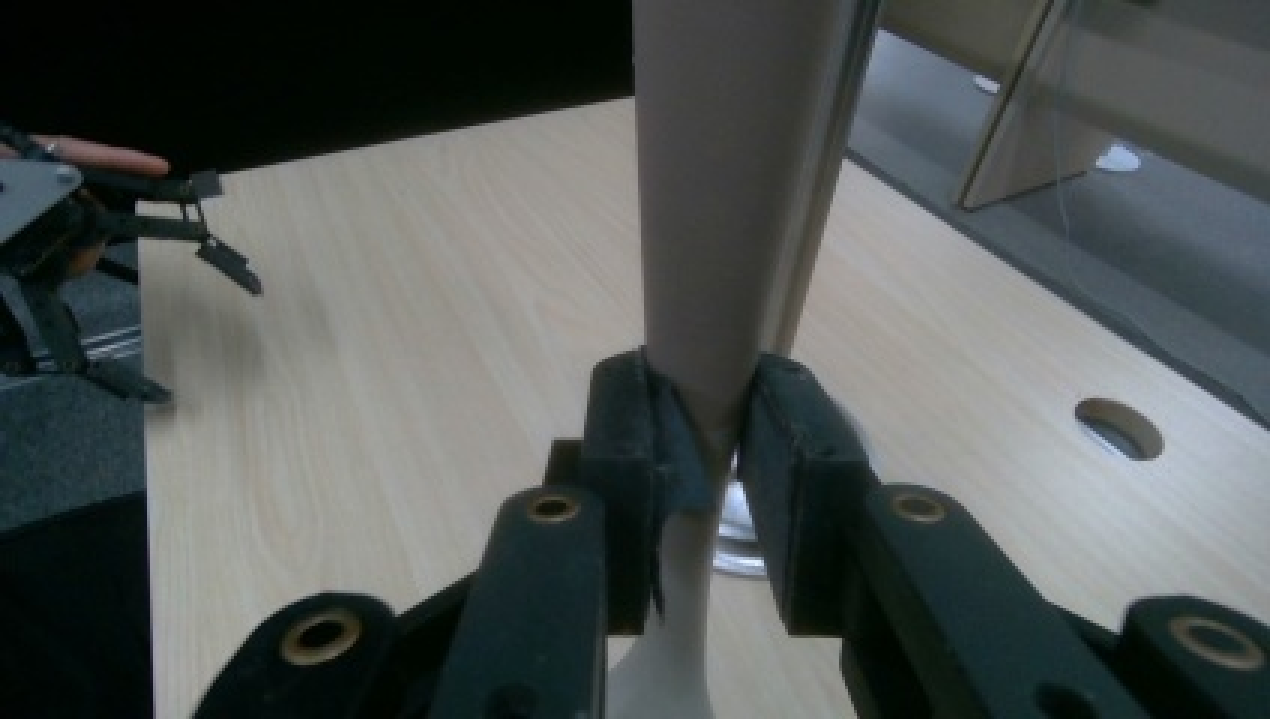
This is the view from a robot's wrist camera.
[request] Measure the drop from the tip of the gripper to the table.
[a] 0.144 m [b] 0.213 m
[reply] b
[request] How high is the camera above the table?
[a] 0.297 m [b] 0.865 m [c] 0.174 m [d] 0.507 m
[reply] a
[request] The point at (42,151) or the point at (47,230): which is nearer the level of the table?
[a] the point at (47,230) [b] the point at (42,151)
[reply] a
